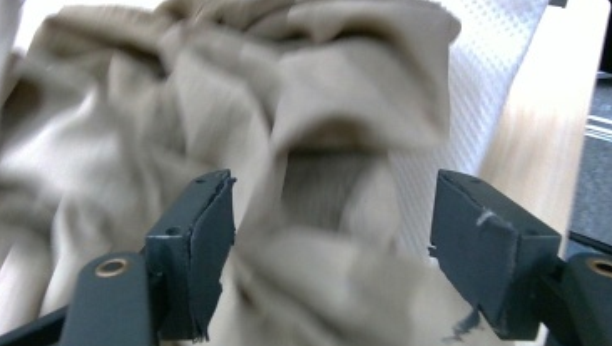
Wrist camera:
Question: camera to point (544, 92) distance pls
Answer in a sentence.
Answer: In camera coordinates, point (544, 92) has a depth of 25.6 cm.

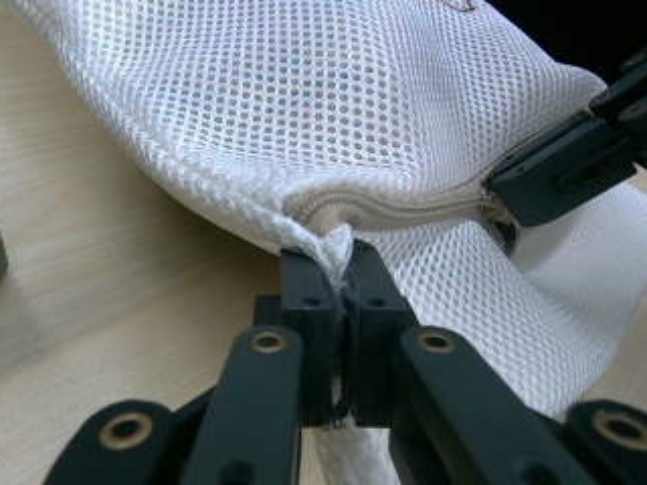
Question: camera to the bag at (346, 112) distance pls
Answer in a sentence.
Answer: In camera coordinates, the bag at (346, 112) has a depth of 14.4 cm.

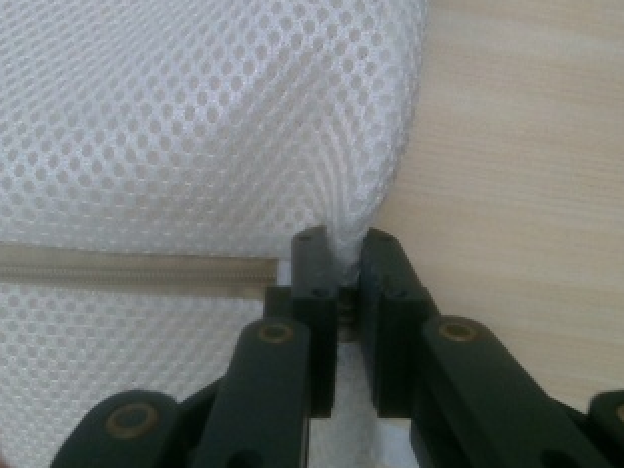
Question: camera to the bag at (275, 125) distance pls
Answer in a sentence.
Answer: In camera coordinates, the bag at (275, 125) has a depth of 9.9 cm.

